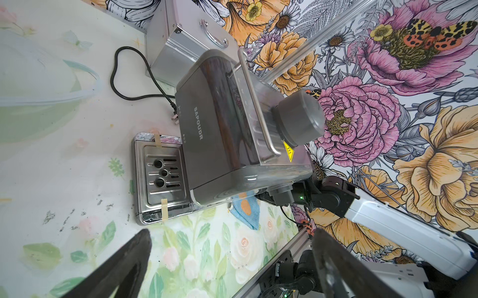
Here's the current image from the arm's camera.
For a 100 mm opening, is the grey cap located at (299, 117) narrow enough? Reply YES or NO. YES
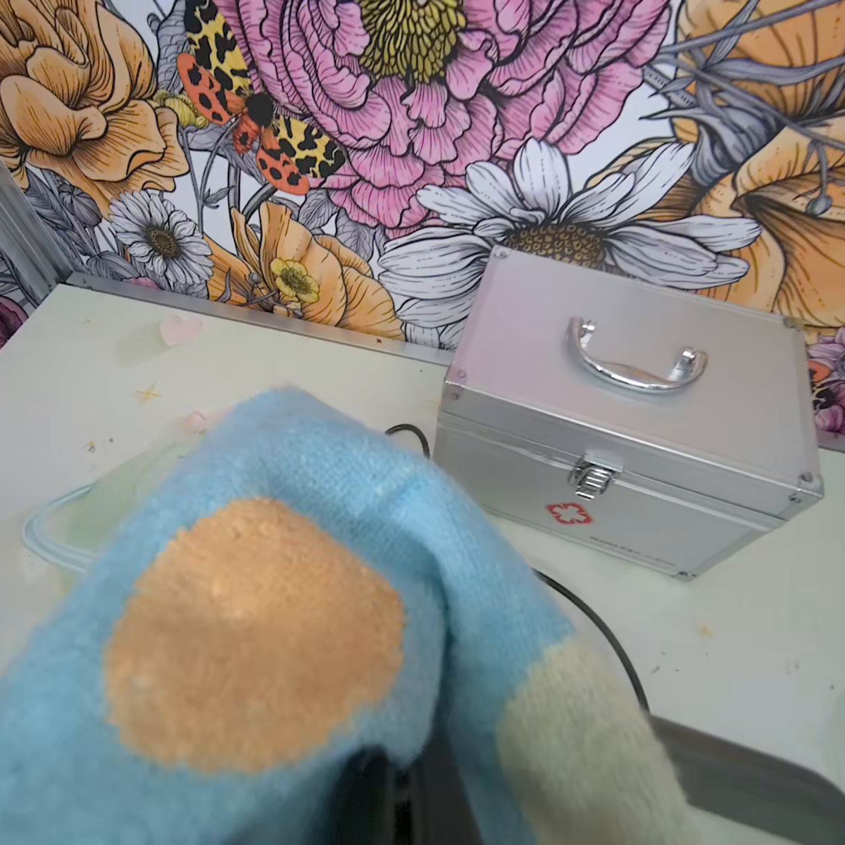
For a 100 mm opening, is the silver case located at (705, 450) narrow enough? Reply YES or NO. NO
